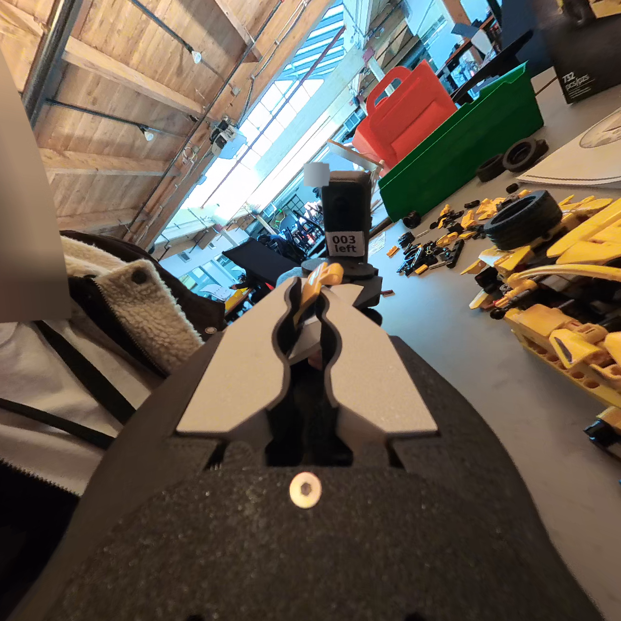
Less than 300 inches between the lens and point column 301, row 260? (yes/no)
=> yes
The green bin at column 463, row 151 further away than the black tyre at column 524, row 222? (yes/no)
=> yes
Give the depth of point column 111, row 414 relative to the camera. [inches]
=> That's 9.2 inches.
Which has the lower depth value, point column 517, row 395 or point column 598, row 225?
=> Point column 598, row 225, by the look of it.
What's the distance between the black tyre at column 524, row 222 and point column 301, row 260? [inches]
=> Around 175.2 inches.
